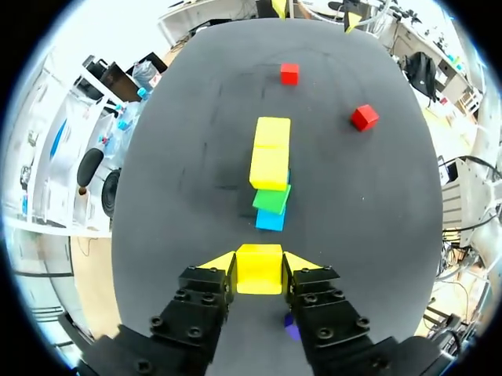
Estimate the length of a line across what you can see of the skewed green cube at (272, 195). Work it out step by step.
Actual span ≈ 2.9 cm
Edges: (257, 191), (287, 200)
Span in the image = sqrt((287 - 257)^2 + (200 - 191)^2) = 31 px
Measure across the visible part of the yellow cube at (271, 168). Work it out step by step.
Actual span ≈ 3.0 cm
Edges: (251, 167), (287, 169)
Span in the image = sqrt((287 - 251)^2 + (169 - 167)^2) = 36 px
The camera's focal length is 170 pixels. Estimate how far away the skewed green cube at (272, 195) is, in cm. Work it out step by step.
Depth = focal length * actual span / span in the image = 170 * 2.9 / 31 = 15.9 cm
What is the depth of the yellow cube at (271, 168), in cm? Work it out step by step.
Depth = focal length * actual span / span in the image = 170 * 3.0 / 36 = 14.2 cm
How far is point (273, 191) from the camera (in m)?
0.16
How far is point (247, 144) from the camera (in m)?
0.24
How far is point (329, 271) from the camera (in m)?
0.08
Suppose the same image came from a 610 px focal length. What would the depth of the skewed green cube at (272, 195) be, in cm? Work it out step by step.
Depth = focal length * actual span / span in the image = 610 * 2.9 / 31 = 57.1 cm
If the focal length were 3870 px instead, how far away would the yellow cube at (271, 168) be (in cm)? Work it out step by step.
Depth = focal length * actual span / span in the image = 3870 * 3.0 / 36 = 322.5 cm
